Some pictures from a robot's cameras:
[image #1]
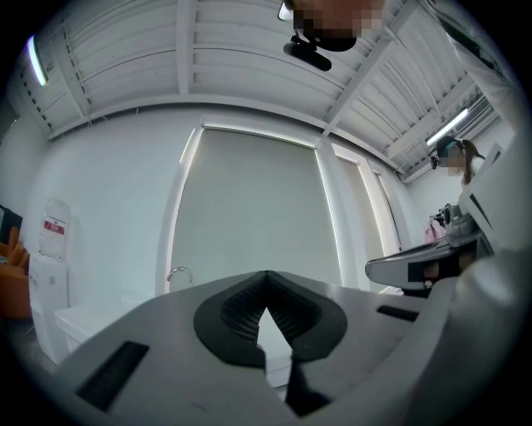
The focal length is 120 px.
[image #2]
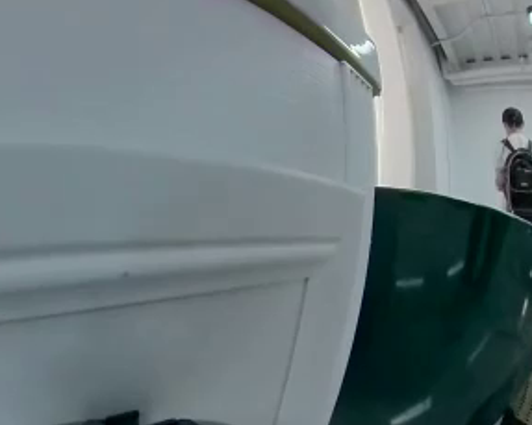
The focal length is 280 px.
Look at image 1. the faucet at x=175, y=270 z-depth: 0.53 meters
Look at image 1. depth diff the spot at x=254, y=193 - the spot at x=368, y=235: -0.24 meters
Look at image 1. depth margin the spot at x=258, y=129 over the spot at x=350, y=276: 0.40 meters
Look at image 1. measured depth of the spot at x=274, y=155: 1.39 meters
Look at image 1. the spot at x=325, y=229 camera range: 1.22 meters
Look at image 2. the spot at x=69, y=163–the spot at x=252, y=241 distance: 0.08 meters
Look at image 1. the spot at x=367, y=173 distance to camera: 1.71 meters
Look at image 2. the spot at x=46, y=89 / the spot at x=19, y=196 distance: 0.04 meters
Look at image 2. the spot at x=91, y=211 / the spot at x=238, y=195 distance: 0.06 meters
